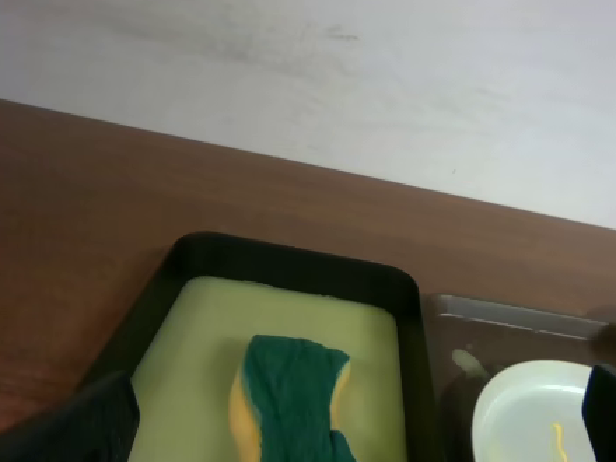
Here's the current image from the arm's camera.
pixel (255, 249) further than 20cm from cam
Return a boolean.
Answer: true
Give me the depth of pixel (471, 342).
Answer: 36.4cm
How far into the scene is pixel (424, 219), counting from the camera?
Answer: 55.1cm
